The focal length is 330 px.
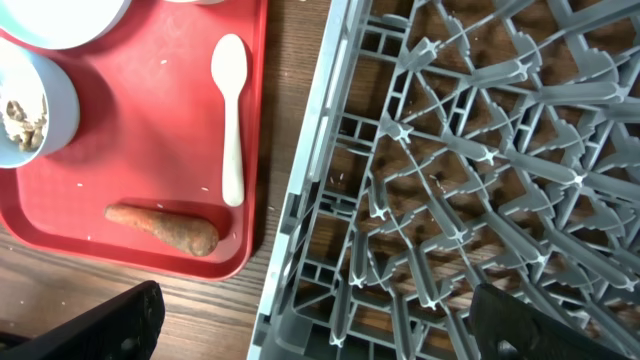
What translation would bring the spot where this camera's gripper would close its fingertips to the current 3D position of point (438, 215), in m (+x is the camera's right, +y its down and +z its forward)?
(0.092, -0.008, 0.149)

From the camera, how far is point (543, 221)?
0.900 ft

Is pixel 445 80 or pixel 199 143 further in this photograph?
pixel 199 143

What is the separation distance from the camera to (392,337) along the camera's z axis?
1.056 ft

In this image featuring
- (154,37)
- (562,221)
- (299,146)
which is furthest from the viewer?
(154,37)

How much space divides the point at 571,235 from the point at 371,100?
196 millimetres

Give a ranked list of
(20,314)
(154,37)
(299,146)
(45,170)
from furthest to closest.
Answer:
(20,314) > (45,170) > (154,37) > (299,146)

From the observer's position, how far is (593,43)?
0.810 ft

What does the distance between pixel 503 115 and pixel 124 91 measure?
0.342 metres

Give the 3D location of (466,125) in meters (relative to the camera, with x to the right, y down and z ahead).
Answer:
(0.125, -0.045, 0.270)

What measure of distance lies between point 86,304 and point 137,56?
302mm

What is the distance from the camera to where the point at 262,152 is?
1.025 ft

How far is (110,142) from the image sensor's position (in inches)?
13.14

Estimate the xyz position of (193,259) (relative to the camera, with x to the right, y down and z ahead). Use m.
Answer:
(-0.133, 0.086, 0.349)

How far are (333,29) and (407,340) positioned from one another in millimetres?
242

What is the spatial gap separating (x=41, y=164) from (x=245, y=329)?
11.40 inches

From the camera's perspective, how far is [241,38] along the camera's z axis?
0.947 feet

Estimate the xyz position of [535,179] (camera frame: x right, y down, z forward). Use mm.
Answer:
(185, 0, 273)

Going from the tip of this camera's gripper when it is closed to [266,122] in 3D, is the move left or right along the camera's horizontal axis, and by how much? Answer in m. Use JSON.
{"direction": "left", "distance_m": 0.047}

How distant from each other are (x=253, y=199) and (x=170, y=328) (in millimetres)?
204

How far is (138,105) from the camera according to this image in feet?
1.049

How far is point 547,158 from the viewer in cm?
26.5

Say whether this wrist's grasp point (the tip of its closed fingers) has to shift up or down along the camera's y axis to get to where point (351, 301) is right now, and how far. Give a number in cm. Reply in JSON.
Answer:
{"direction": "down", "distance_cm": 8.4}

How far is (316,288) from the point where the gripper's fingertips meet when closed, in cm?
24.3

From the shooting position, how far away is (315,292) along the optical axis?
32.6 centimetres

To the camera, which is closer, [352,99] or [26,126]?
[352,99]
